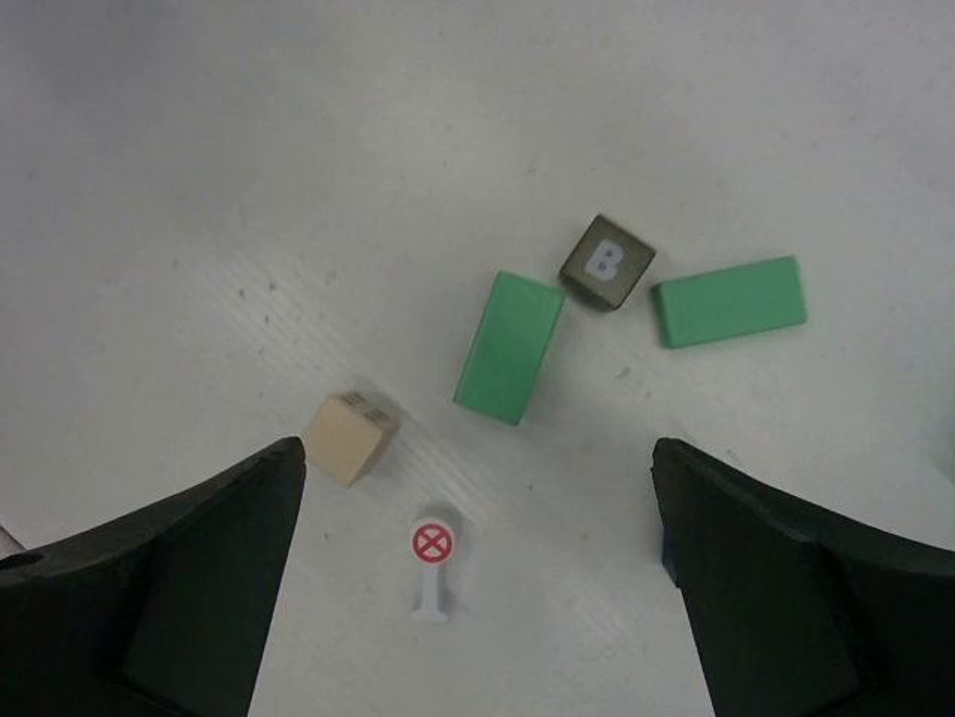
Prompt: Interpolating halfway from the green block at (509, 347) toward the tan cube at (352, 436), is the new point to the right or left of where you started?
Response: left

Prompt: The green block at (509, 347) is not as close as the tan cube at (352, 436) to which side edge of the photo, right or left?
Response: left

